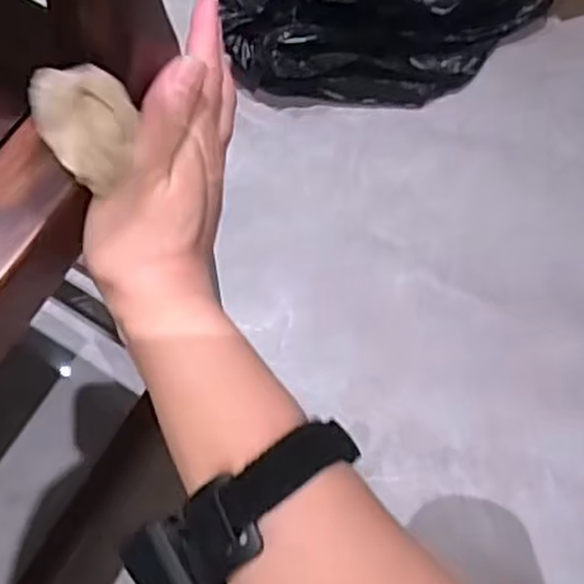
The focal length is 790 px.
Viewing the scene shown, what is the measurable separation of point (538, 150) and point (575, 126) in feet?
0.198

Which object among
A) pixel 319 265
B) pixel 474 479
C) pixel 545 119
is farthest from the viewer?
pixel 545 119

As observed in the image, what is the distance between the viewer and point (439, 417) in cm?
76.0

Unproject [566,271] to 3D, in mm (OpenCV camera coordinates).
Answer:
(286, -21, 838)

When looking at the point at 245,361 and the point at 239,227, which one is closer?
the point at 245,361

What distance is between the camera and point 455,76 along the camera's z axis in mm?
944

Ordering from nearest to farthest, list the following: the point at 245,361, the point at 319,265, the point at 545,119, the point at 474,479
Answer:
the point at 245,361
the point at 474,479
the point at 319,265
the point at 545,119

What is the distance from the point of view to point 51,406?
723 millimetres

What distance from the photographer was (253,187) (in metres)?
0.855

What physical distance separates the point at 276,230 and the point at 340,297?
0.101m

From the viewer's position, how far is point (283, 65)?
2.790ft

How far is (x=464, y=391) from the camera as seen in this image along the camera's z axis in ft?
2.543

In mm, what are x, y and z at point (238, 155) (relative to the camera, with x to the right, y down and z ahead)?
(-60, -151, 874)

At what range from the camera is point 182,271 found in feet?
1.098

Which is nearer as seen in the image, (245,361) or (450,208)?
(245,361)

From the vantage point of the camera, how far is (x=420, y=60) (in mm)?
954

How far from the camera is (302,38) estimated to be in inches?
32.98

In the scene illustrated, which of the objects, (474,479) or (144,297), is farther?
(474,479)

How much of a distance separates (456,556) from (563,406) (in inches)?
7.29

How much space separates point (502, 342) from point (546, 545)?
0.650 ft

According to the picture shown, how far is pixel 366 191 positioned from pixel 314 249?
9.6 centimetres

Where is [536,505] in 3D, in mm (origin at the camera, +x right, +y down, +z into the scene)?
(226, 198, 734)

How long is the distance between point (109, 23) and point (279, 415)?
0.169m
